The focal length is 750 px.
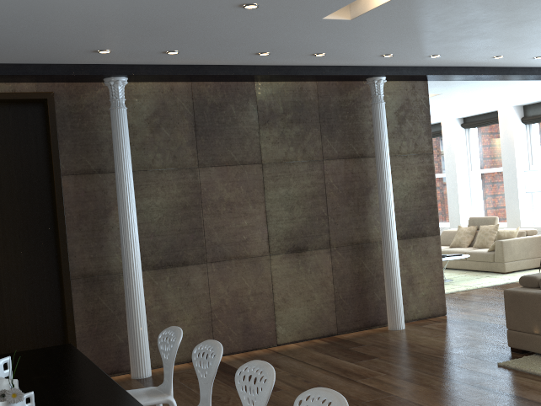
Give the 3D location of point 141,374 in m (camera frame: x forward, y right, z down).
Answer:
(7.28, -1.23, 1.65)

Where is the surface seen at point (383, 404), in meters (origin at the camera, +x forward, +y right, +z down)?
(5.57, 0.85, 1.52)

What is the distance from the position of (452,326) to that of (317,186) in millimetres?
2206

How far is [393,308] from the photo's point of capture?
8.45 m

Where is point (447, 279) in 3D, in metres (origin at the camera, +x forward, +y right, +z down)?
(12.31, 2.95, 1.28)

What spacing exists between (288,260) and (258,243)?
1.34 ft

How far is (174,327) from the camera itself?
4946 millimetres

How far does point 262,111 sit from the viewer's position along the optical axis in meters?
8.19

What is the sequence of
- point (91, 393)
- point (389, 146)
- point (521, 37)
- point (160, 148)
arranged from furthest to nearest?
point (389, 146) → point (160, 148) → point (521, 37) → point (91, 393)

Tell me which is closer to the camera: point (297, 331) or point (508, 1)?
point (508, 1)

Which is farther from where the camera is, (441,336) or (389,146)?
(389,146)

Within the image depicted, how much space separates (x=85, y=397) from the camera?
370cm

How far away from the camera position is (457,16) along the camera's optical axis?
6.11m

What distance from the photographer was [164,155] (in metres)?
7.75

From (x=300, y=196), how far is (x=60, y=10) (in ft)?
12.6

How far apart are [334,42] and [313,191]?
208cm

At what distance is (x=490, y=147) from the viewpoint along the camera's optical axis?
49.6ft

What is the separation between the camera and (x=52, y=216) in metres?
7.53

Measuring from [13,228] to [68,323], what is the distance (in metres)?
1.05

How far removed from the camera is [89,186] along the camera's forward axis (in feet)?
24.4

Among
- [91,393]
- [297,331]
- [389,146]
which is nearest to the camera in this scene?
[91,393]

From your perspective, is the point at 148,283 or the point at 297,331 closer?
the point at 148,283

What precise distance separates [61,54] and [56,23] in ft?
3.60
